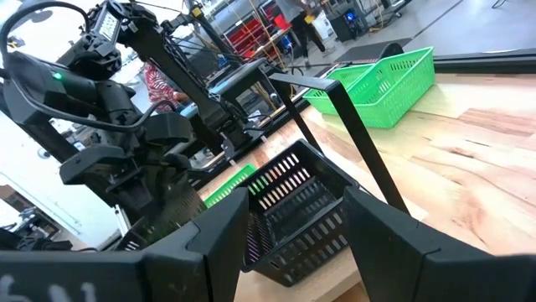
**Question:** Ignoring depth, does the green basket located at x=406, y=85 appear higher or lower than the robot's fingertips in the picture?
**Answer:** Higher.

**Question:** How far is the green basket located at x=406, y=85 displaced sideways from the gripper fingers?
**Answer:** 214mm right.

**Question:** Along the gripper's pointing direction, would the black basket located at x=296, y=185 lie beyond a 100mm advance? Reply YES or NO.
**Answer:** YES.

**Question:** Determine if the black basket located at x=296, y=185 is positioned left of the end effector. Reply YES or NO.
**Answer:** NO.

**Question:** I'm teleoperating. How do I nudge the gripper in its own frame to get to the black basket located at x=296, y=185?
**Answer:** 28mm right, then 117mm down, then 237mm forward.

